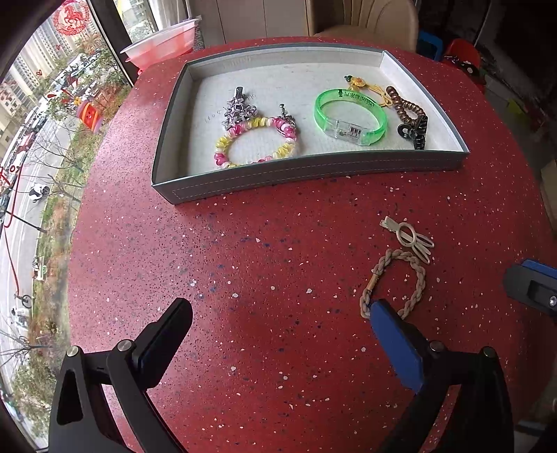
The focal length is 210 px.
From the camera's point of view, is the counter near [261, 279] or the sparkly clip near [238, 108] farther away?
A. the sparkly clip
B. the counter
A

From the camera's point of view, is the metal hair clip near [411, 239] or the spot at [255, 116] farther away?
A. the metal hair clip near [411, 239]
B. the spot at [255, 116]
B

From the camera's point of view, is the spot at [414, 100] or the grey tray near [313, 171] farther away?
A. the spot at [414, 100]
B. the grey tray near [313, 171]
A

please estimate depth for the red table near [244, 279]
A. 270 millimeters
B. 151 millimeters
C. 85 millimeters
B

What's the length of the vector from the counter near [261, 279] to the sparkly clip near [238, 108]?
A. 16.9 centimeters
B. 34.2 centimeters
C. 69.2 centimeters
A

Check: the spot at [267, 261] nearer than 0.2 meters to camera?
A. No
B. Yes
B

